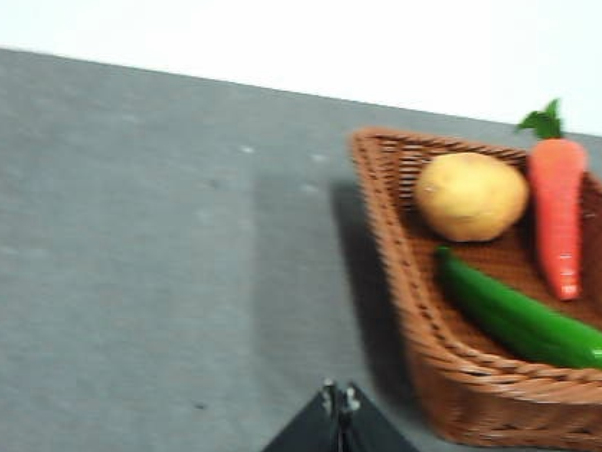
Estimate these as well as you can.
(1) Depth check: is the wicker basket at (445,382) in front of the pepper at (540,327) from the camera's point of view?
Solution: Yes
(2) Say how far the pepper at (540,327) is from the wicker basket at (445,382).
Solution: Approx. 3.8 inches
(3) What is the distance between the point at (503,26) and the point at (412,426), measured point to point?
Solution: Approx. 22.5 inches
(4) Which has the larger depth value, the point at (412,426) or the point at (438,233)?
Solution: The point at (438,233)
